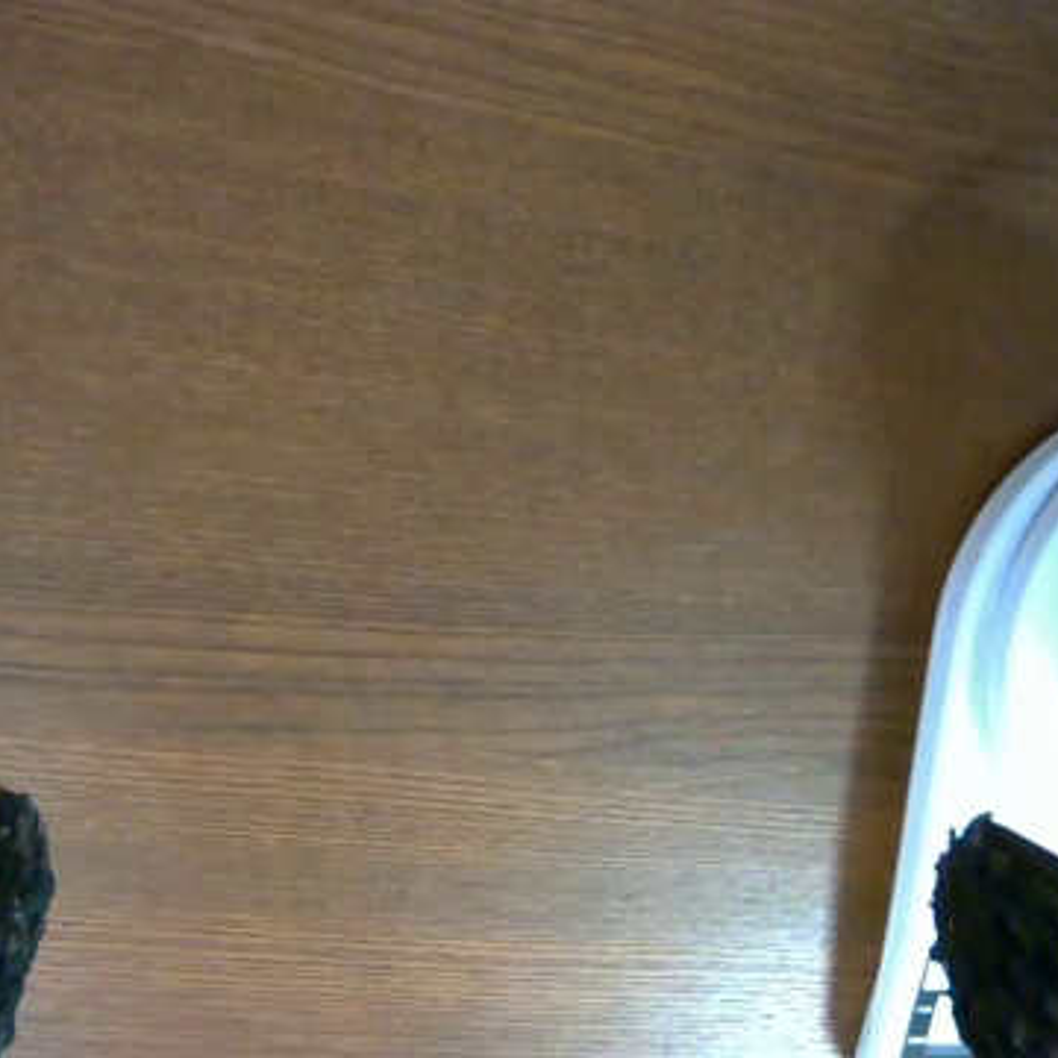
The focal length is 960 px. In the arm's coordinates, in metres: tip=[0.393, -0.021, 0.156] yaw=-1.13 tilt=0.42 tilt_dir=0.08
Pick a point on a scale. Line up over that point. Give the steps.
Scale: at (1021, 762)
Going straight down, the gripper lands at: (410, 614)
Gap right in the picture ≈ 0.164 m
Gap up in the picture ≈ -0.037 m
Picture right, in the arm's axes = (cos(yaw), sin(yaw)) = (cos(-1.13), sin(-1.13)) = (0.427, -0.904)
Picture up, in the arm's axes = (-sin(yaw), cos(yaw)) = (0.904, 0.427)
Move = gap right * picture right + gap up * picture up = 0.164 * (0.427, -0.904) + (-0.037) * (0.904, 0.427) = (0.037, -0.164) m
New position = tip + move = (0.393, -0.021) + (0.037, -0.164) = (0.430, -0.185) m
Distance to move = sqrt(0.037^2 + (-0.164)^2) = 0.168 m
Already lined up (within 0.02 m)? 0.168 >= 0.02, so no
